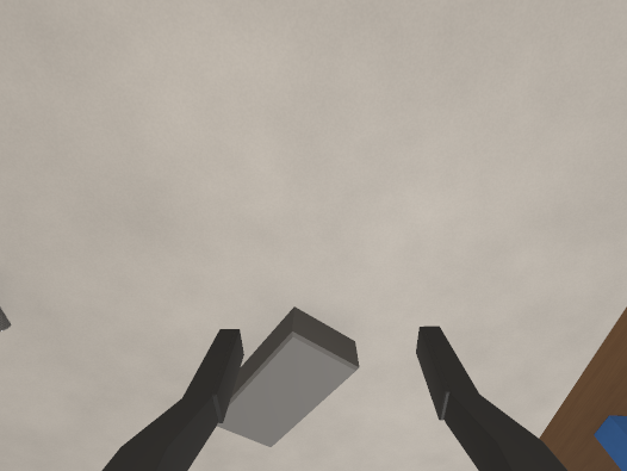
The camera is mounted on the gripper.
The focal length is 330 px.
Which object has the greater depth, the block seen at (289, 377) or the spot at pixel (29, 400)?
The spot at pixel (29, 400), it's more distant.
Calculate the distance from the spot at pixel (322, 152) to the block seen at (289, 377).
Just about 9.3 centimetres.
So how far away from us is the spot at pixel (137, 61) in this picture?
10.4 centimetres, roughly.
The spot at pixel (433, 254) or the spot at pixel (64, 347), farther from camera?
Probably the spot at pixel (64, 347).
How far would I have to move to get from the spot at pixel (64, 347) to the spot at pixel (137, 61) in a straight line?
About 13.1 centimetres, straight-line.
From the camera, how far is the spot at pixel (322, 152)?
The camera is 11.5 centimetres from the spot at pixel (322, 152).
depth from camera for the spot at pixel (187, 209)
Its depth is about 12.4 centimetres.
